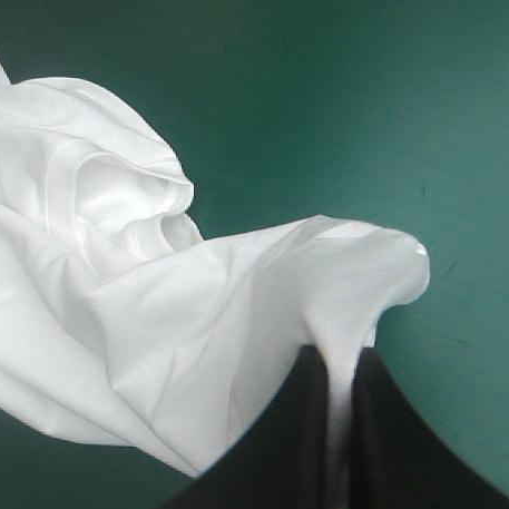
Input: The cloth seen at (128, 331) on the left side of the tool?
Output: Yes.
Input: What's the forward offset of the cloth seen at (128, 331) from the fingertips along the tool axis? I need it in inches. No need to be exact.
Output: 5 in.
